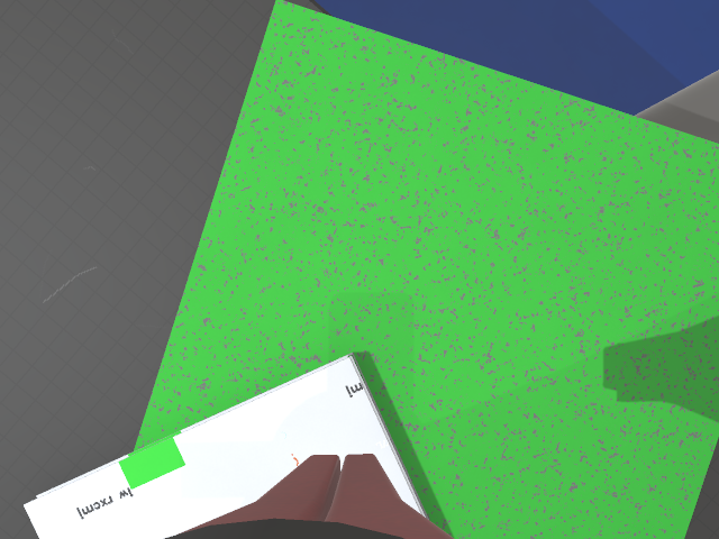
<question>Camera distance of the surface at <571, 466>?</question>
<answer>263 millimetres.</answer>
<question>In this picture, how far from the camera is the surface at <48, 410>?</question>
<answer>271 millimetres.</answer>
<question>Is the surface at <264, 345> more than 100 millimetres from where the picture was taken?</question>
<answer>Yes.</answer>
<question>Could you estimate how far the surface at <467, 319> is from the camera?</question>
<answer>263 millimetres.</answer>
<question>Please compute the straight-line distance between the surface at <264, 345> and the surface at <467, 319>.</question>
<answer>88 millimetres.</answer>
<question>i need the depth for the surface at <185, 99></question>
<answer>265 millimetres.</answer>
<question>I'd like the distance from the camera to the surface at <126, 65>.</question>
<answer>266 millimetres.</answer>
